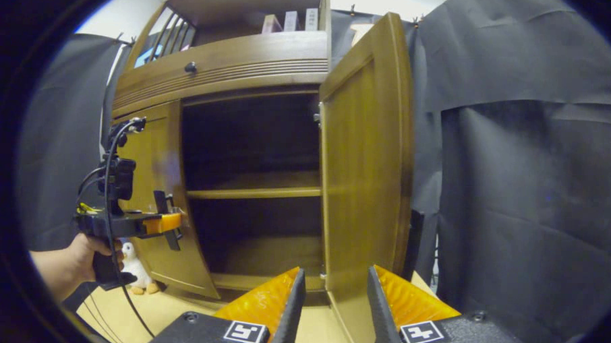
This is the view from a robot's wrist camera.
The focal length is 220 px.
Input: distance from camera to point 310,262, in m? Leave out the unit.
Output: 0.60
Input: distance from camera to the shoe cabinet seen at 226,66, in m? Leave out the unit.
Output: 0.37
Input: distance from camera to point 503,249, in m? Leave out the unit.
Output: 0.42
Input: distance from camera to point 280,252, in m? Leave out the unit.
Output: 0.66
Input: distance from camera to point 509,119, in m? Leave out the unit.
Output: 0.42
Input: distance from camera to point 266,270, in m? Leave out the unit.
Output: 0.55
